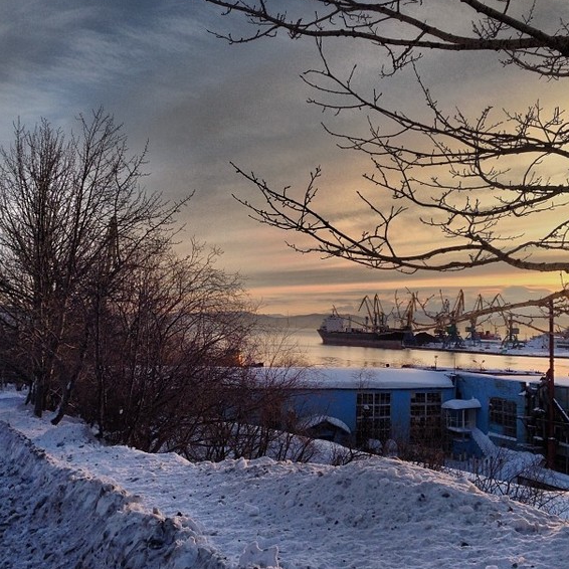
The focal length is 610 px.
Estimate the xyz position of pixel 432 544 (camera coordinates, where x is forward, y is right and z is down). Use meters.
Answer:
(4.19, 1.02, 1.80)

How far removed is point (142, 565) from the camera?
435cm

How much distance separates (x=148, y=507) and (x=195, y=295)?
29.3 feet

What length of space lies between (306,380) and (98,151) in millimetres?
16760

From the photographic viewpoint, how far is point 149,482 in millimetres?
6505

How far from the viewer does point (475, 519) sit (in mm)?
4512

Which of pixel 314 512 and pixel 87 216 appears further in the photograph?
pixel 87 216

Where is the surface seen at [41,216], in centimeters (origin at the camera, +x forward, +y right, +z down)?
(1642, -655, -183)

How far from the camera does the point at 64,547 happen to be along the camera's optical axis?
5.45 metres

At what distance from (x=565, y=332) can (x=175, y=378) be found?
9.32 metres

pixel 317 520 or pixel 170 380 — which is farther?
pixel 170 380

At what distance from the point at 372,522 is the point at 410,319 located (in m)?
1.68

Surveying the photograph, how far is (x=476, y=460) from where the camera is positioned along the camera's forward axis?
2040 cm

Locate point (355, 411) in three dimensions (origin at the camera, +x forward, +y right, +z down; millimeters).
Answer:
(34390, 4012, 7206)

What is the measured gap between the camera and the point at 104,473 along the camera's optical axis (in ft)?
22.7

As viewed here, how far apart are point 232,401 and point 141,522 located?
11123mm

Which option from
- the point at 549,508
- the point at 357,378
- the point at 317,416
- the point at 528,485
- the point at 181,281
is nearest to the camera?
the point at 549,508

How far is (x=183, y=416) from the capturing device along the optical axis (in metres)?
13.3

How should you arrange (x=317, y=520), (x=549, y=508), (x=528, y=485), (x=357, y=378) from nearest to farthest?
(x=317, y=520) → (x=549, y=508) → (x=528, y=485) → (x=357, y=378)

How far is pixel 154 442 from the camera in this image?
13.0m

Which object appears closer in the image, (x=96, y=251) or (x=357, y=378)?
(x=96, y=251)

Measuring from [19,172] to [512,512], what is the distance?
1608cm

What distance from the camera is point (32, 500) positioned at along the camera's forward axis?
7.11 m
